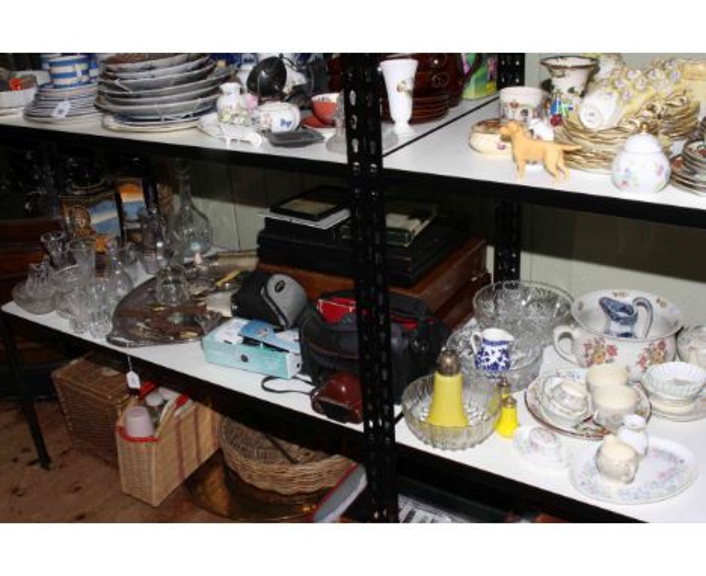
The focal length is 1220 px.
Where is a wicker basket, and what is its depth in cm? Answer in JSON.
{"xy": [278, 460], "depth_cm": 318.2}
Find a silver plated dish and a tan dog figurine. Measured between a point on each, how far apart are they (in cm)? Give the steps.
Silver plated dish: pixel (177, 318), depth ≈ 290.3 cm
Tan dog figurine: pixel (536, 151), depth ≈ 219.5 cm
Difference in the image plane ≈ 81.4 cm
Depth difference = 290.3 − 219.5 = 70.8 cm
Straight-line distance = √(difference in the image plane² + depth difference²) = √(81.4² + 70.8²) = 107.9 cm
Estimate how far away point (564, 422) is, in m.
2.431
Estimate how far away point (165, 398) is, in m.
3.239
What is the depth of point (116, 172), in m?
3.261
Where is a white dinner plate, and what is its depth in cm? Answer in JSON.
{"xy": [169, 89], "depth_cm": 257.5}
